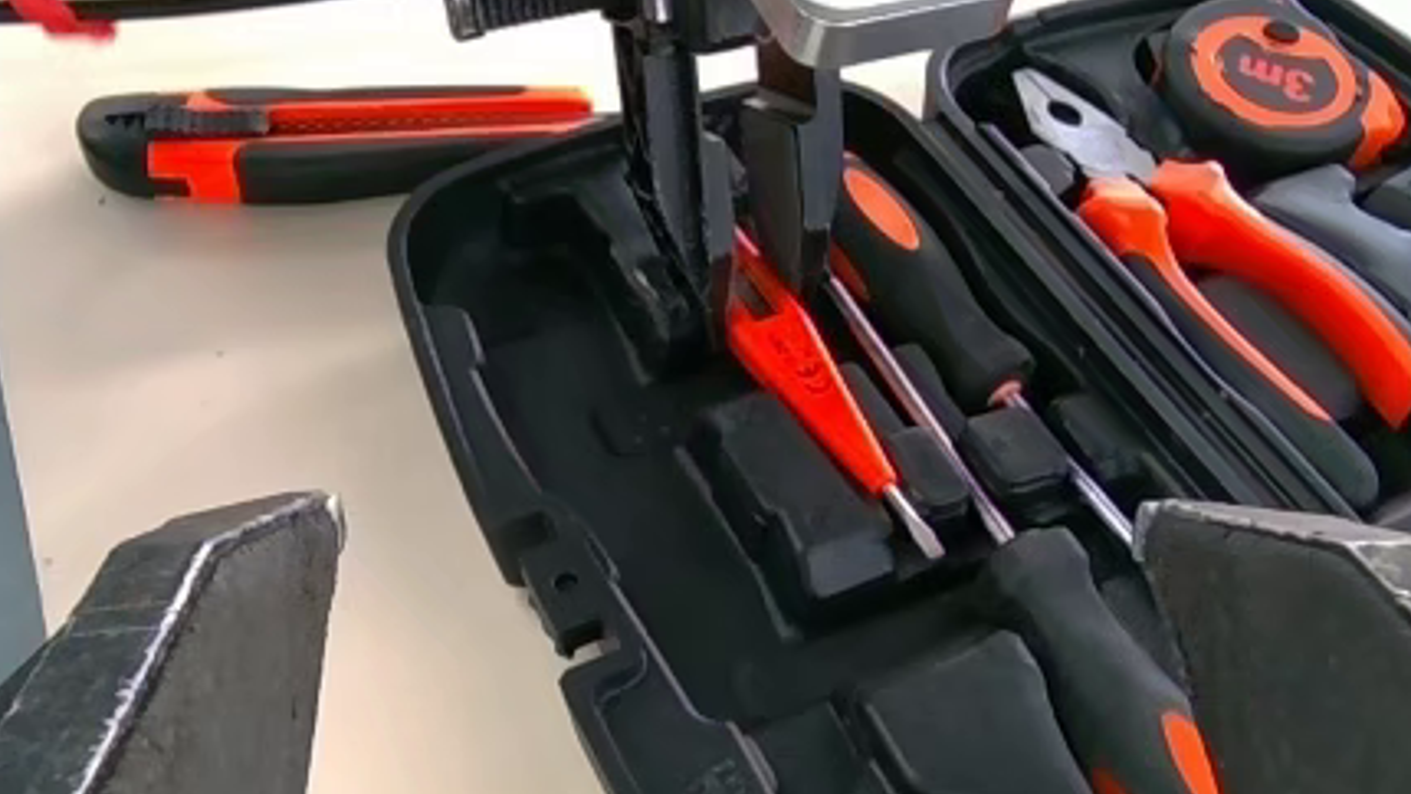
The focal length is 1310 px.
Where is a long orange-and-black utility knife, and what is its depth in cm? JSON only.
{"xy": [218, 146], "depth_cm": 34.6}
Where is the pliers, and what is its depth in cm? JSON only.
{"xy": [1173, 218], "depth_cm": 31.3}
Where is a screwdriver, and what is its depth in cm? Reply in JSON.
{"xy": [772, 333], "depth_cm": 28.8}
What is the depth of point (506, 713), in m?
0.276
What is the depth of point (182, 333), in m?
0.337
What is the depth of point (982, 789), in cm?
22.6
